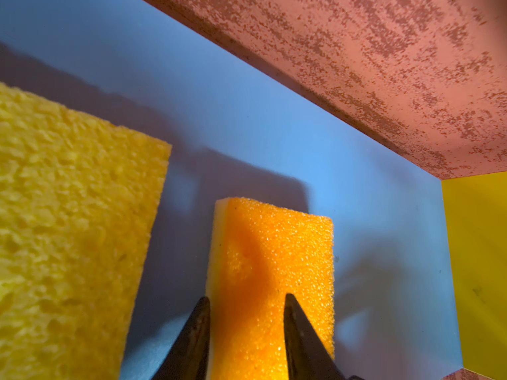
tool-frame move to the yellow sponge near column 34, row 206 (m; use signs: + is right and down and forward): [-0.064, -0.051, -0.006]
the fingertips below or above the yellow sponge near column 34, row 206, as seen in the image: below
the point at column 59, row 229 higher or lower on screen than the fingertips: higher
